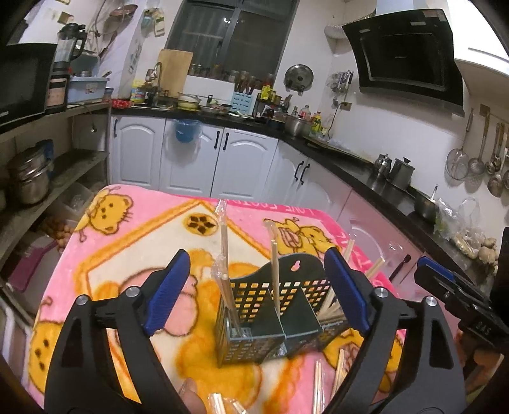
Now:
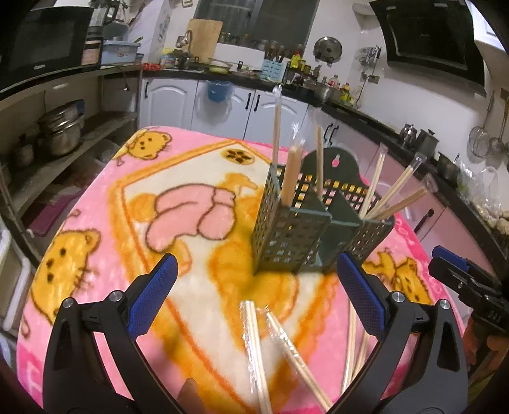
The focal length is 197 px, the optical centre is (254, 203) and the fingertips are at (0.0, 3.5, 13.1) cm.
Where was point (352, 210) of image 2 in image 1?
[312, 311]
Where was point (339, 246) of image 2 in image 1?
[301, 343]
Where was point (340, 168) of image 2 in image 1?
[301, 270]
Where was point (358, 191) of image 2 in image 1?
[322, 284]
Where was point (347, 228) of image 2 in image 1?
[305, 335]
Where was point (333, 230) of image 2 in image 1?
[290, 339]
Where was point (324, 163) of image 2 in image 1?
[279, 274]
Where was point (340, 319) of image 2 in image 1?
[304, 396]
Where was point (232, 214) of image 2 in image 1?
[194, 305]
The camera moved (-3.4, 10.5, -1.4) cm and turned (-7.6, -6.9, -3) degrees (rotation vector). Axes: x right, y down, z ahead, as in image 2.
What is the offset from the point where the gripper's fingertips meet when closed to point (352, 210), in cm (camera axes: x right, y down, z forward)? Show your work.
Same point in image 1: (312, 311)
Lens distortion: too large to triangulate
Depth by eye: about 22.9 cm
Right of the camera: about 12.5 cm
Down from the camera: about 0.9 cm
Offset = (right, down, depth) - fingertips = (12.5, 0.9, 22.9) - (0.0, 3.5, 13.1) = (12.5, -2.6, 9.8) cm
Between the fingers? no
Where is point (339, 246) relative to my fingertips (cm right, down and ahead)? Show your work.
Same point in image 1: (301, 343)
Lens distortion: too large to triangulate
Depth by eye: about 23.4 cm
Right of the camera: about 11.1 cm
Down from the camera: about 5.7 cm
Offset = (right, down, depth) - fingertips = (11.1, 5.7, 23.4) - (0.0, 3.5, 13.1) = (11.1, 2.2, 10.3) cm
Between the fingers? no
